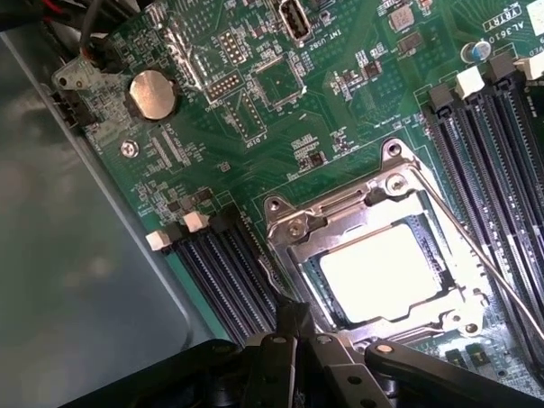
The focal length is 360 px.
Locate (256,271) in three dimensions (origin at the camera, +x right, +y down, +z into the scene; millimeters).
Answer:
(-8, 32, 171)

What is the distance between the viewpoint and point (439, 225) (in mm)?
152

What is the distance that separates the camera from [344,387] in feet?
0.257

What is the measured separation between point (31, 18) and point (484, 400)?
172 mm

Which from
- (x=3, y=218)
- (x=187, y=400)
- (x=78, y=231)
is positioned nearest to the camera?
(x=187, y=400)

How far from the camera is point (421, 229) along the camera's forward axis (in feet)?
0.499

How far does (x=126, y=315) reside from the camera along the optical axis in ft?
0.482

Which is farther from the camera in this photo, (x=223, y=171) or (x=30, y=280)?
(x=223, y=171)

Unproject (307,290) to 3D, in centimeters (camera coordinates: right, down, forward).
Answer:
(1.7, 4.1, 16.9)

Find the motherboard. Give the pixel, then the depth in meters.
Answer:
[249,147], 0.154 meters

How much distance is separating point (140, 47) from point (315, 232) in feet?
0.354

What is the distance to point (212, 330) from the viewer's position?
18.7 cm

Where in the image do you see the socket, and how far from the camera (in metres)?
[289, 227], 0.157 metres

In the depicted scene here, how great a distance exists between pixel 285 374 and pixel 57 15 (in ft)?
0.480

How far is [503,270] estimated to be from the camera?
15.7cm

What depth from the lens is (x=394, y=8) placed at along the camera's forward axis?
13.1 cm

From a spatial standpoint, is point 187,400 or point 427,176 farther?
point 427,176

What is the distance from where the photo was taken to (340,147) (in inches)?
5.88

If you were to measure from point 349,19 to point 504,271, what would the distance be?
0.414 ft
